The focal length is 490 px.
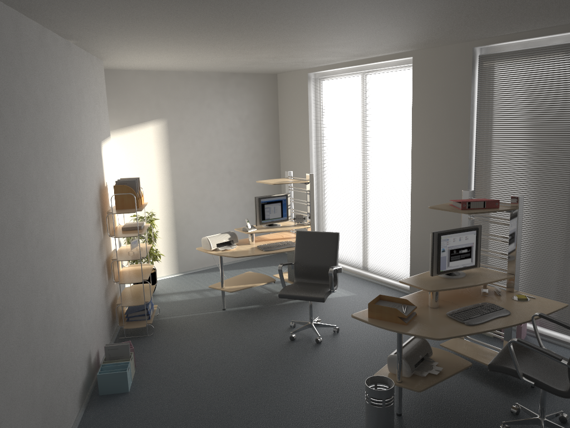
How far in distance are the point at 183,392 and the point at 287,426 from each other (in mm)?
1025

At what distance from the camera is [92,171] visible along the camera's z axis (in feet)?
16.0

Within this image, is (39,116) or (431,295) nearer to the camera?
(39,116)

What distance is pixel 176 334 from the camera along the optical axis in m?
5.37

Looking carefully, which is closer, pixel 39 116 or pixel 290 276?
pixel 39 116

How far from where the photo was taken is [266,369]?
456 centimetres

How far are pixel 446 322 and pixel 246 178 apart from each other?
4.86m

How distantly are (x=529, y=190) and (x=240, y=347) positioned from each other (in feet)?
10.9

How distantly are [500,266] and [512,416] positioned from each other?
1.97 metres

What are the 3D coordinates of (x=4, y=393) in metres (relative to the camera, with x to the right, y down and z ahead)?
(-1.50, 0.95, 2.63)

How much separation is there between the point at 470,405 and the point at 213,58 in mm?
4505

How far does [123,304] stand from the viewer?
208 inches

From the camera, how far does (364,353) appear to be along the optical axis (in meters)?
4.80

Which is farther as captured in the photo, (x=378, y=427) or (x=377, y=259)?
(x=377, y=259)

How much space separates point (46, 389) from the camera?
10.7ft

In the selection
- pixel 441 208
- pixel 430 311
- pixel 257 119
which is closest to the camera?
pixel 430 311

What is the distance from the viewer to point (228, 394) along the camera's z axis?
4150mm

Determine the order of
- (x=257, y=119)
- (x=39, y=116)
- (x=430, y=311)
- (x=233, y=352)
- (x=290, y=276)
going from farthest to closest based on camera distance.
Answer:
(x=257, y=119) → (x=290, y=276) → (x=233, y=352) → (x=430, y=311) → (x=39, y=116)

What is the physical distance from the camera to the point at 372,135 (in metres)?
6.76

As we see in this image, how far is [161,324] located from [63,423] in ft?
7.06

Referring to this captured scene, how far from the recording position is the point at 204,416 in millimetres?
3865

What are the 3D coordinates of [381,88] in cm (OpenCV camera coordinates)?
(127, -166, 651)

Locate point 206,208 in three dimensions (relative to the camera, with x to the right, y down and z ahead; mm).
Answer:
(-1216, -82, 7622)
